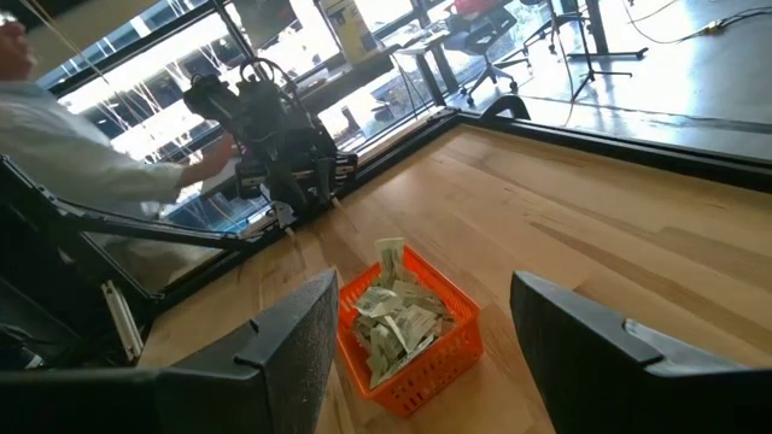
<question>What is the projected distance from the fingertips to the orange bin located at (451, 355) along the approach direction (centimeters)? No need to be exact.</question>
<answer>16 cm.</answer>
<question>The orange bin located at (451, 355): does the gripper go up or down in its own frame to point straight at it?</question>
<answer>Down.</answer>
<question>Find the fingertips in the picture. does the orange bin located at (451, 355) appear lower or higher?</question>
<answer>Lower.</answer>
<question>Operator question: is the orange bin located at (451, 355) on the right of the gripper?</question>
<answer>Yes.</answer>
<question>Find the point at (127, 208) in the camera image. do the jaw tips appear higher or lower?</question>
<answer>Lower.</answer>
